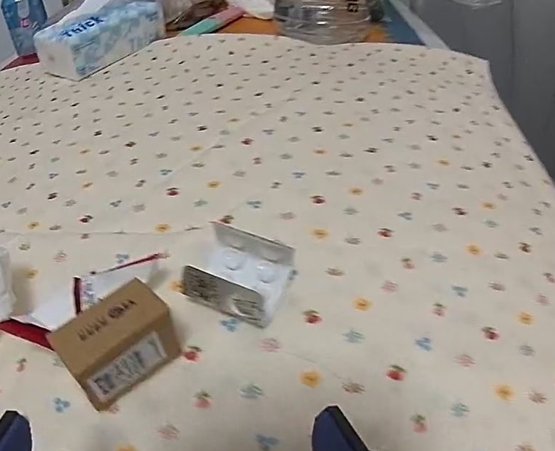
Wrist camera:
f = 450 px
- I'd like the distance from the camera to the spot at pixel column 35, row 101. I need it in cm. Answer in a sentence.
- From where the picture was taken, the spot at pixel column 35, row 101 is about 42.1 cm away.
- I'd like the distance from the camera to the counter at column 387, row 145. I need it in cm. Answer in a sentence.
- From where the picture was taken, the counter at column 387, row 145 is about 31.7 cm away.
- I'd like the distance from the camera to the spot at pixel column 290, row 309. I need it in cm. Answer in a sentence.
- From where the picture was taken, the spot at pixel column 290, row 309 is about 20.5 cm away.
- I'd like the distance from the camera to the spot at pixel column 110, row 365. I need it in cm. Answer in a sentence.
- From where the picture was taken, the spot at pixel column 110, row 365 is about 15.3 cm away.
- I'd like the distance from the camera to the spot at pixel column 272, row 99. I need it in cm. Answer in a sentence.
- From where the picture was taken, the spot at pixel column 272, row 99 is about 37.6 cm away.
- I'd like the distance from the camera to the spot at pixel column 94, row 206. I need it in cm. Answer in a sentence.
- From where the picture was taken, the spot at pixel column 94, row 206 is about 26.8 cm away.
